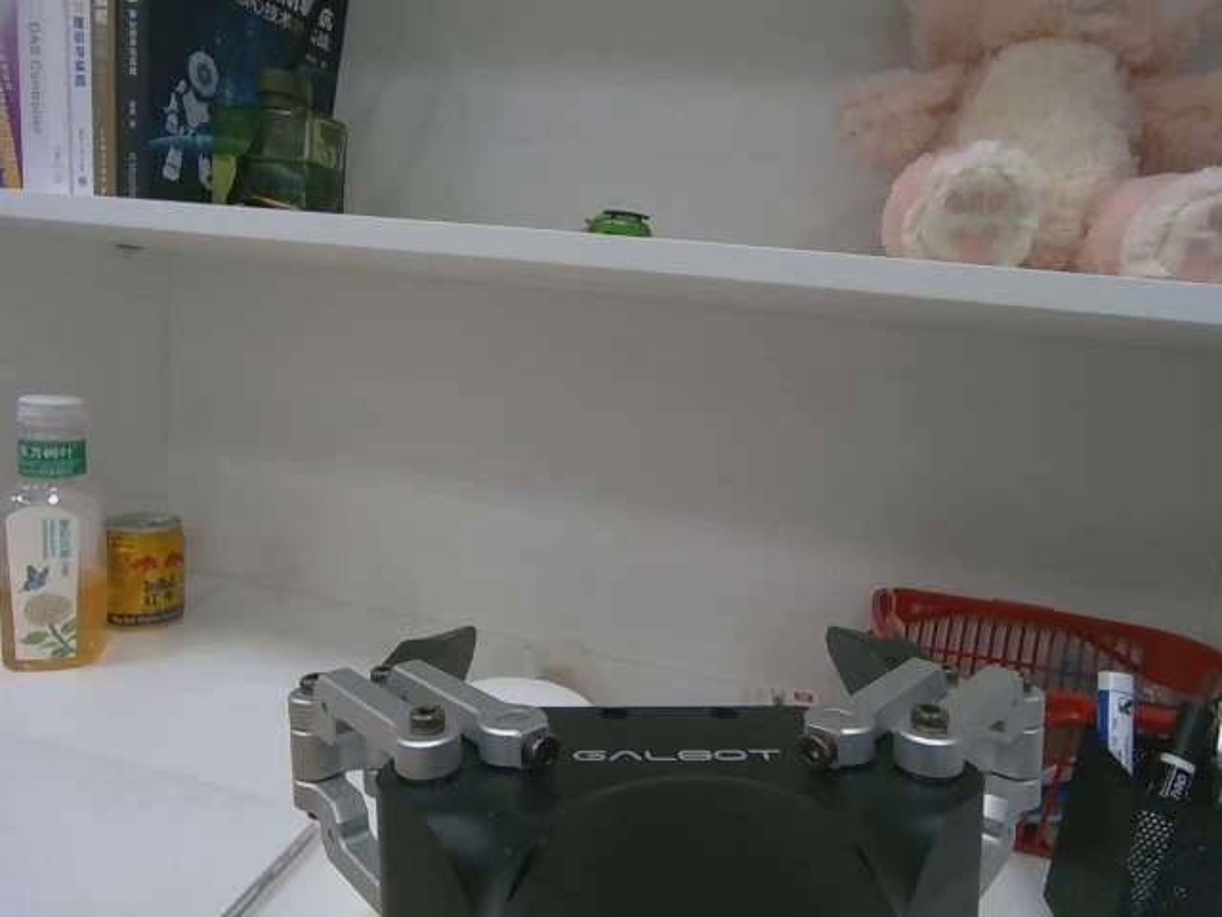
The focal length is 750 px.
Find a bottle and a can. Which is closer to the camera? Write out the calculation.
Bottle: pixel (52, 600), depth ≈ 55.4 cm
Can: pixel (146, 549), depth ≈ 63.3 cm
Compare the depths: 55.4 < 63.3
Closer: bottle
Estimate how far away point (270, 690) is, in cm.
57.6
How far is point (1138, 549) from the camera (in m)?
0.581
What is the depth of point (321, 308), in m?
0.719
